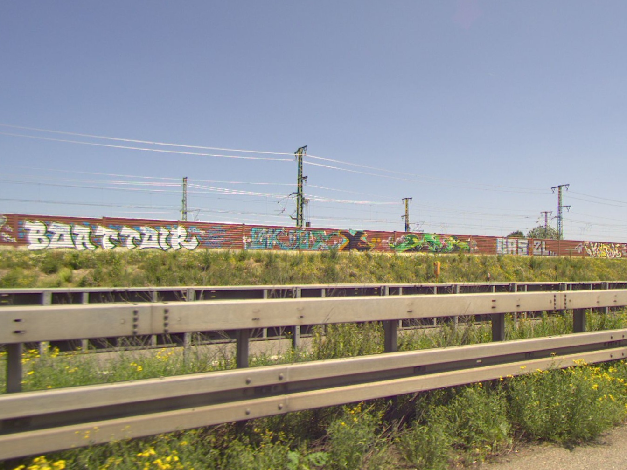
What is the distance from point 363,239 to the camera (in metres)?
43.1

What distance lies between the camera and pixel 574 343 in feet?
14.8

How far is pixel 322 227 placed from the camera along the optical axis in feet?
136

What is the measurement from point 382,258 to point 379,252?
0.98 metres

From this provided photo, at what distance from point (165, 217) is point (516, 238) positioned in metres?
38.4

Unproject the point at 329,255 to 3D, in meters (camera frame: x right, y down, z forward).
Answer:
(1.43, 1.73, 39.38)

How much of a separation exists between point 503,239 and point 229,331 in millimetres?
52841

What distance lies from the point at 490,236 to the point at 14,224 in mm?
43291

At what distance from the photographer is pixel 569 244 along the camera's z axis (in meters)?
56.1

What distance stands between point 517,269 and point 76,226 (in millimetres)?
39229

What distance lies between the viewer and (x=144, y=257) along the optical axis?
108 ft

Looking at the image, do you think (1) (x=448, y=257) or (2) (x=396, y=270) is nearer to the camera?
(2) (x=396, y=270)

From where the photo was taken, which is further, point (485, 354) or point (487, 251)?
point (487, 251)

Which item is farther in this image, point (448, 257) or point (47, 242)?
point (448, 257)

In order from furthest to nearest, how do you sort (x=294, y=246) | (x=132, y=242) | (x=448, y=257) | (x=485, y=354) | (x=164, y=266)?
1. (x=448, y=257)
2. (x=294, y=246)
3. (x=132, y=242)
4. (x=164, y=266)
5. (x=485, y=354)

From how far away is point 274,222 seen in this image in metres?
39.7

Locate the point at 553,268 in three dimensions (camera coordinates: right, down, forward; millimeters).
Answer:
(26499, 3469, 48079)

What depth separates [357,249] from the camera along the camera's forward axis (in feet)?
141

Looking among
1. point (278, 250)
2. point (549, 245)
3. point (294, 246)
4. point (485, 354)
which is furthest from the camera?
point (549, 245)

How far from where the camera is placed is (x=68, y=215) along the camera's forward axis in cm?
3356

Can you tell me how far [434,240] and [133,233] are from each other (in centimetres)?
2815

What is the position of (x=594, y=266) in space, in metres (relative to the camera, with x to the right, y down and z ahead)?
(32.88, 3.51, 50.71)

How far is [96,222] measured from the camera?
34.2m
